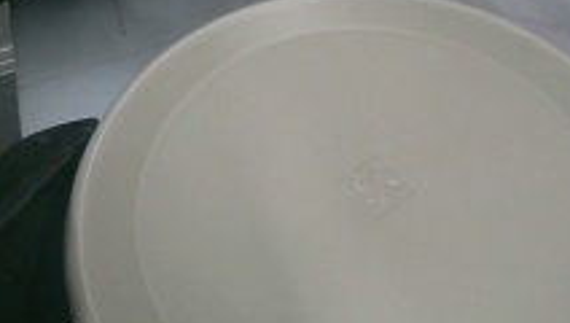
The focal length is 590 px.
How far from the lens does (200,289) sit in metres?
0.070

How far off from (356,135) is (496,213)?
2.1 cm

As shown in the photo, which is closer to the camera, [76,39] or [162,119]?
[162,119]

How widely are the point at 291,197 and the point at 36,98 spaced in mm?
203

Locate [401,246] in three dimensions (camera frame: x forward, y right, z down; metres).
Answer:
(0.072, 0.014, 0.010)

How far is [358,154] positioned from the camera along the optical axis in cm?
7.8

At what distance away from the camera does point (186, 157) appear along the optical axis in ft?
0.258

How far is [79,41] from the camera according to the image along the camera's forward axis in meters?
0.266

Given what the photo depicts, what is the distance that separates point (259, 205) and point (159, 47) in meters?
0.200

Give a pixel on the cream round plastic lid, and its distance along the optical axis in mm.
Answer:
[385,222], 74 mm

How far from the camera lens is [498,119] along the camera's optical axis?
8.0cm

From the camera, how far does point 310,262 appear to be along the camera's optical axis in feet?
0.234

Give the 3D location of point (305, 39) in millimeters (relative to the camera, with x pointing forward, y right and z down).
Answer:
(88, 3, -19)

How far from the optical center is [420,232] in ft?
0.238

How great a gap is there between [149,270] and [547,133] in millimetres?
55

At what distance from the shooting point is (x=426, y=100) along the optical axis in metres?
0.082
